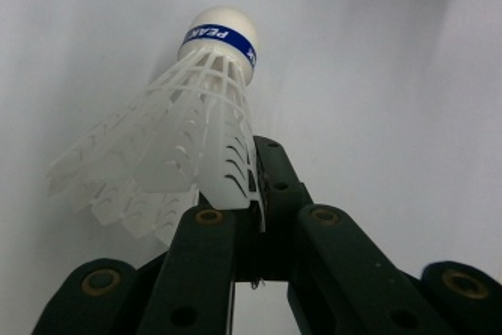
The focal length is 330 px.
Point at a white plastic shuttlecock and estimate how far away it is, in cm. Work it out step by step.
Pixel: (169, 150)
Edge pixels: (139, 96), (249, 203)
Apparent size = sqrt((249 - 139)**2 + (203 - 96)**2) = 153 px
Physical size ~ 4.0 cm
Depth = focal length * physical size / apparent size = 330 * 4.0 / 153 = 8.6 cm
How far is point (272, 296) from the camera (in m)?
0.155
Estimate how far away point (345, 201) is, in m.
0.158
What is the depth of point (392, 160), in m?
0.159
